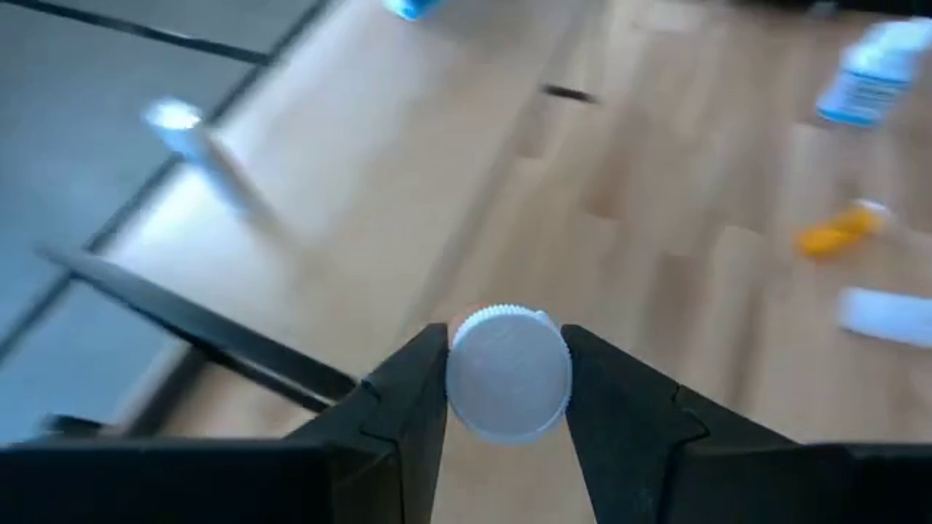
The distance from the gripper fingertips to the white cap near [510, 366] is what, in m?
Approximately 0.017 metres.
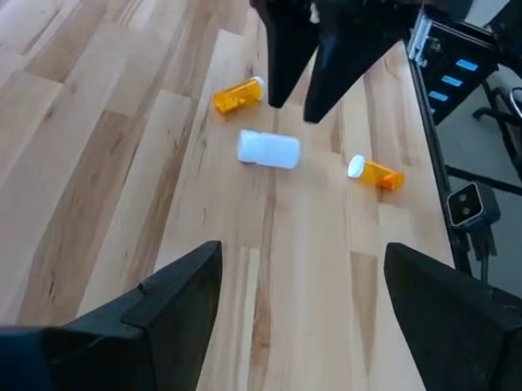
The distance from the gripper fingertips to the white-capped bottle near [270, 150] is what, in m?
Approximately 0.265 metres.
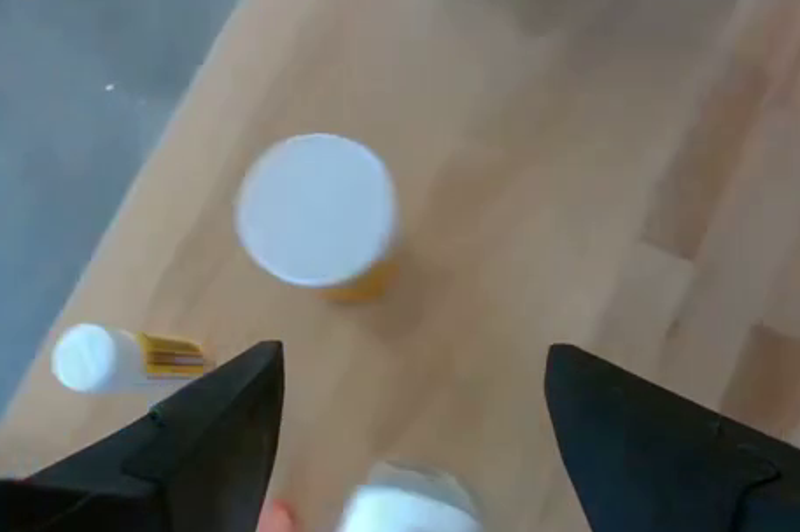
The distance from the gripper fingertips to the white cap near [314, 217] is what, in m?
Approximately 0.067 metres.
